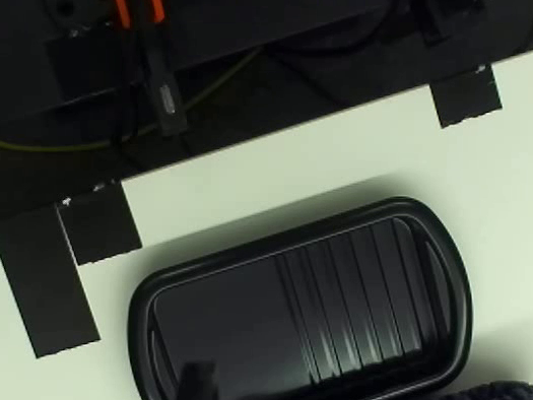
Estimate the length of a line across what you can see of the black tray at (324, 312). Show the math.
Physical size ~ 26.3 cm
Edge pixels: (136, 380), (466, 277)
Size in pixels = sqrt((466 - 136)**2 + (380 - 277)**2) = 346 px
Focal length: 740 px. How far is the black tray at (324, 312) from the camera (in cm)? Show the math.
Distance = focal length * physical size / size in pixels = 740 * 26.3 / 346 = 56.2 cm
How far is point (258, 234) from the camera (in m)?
0.569
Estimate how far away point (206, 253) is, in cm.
56.9
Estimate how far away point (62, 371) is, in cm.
57.8
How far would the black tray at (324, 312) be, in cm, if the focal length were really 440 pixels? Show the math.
Distance = focal length * physical size / size in pixels = 440 * 26.3 / 346 = 33.4 cm
